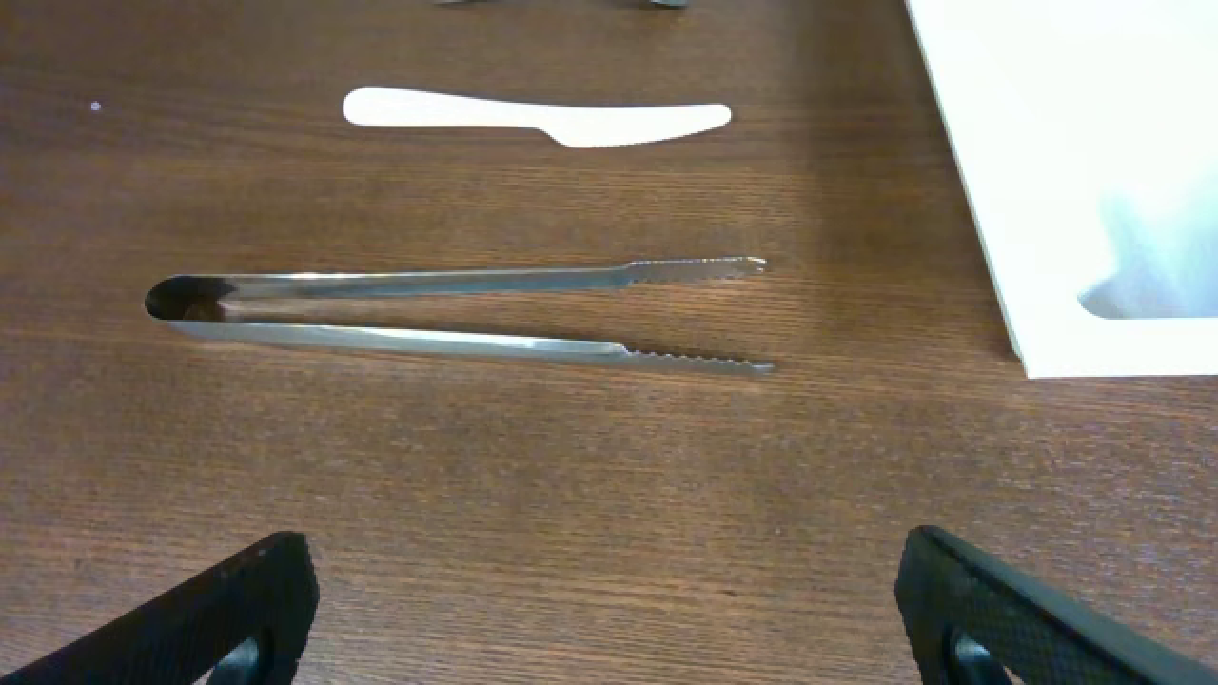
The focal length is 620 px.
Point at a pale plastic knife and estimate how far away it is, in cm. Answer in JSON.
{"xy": [585, 126], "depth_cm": 26.7}
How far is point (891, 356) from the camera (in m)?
0.206
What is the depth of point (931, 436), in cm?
19.3
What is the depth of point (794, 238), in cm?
23.1
